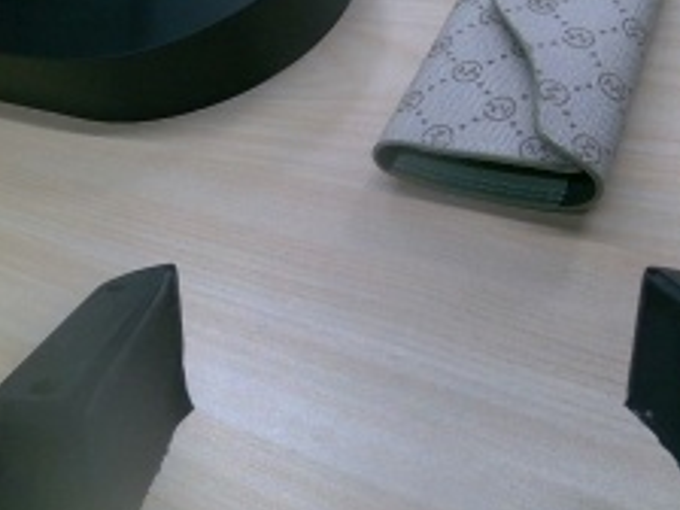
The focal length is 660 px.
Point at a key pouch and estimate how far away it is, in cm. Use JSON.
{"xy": [502, 132], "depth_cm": 17.6}
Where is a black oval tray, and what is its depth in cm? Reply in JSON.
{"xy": [104, 10], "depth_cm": 29.2}
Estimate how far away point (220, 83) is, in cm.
23.4
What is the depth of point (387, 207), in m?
0.195
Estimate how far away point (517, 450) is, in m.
0.148
